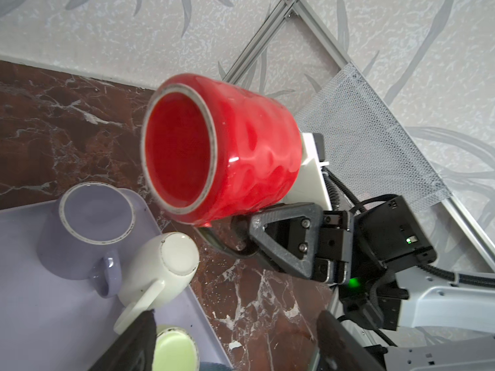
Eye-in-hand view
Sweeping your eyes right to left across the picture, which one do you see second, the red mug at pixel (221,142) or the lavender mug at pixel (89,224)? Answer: the lavender mug
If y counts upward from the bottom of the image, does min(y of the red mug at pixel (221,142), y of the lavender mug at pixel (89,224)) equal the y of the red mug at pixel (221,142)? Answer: no
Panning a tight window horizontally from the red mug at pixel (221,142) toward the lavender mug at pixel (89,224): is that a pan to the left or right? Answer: left
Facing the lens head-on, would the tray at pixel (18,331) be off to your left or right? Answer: right
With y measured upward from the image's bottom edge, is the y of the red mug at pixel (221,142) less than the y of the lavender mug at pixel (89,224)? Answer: no
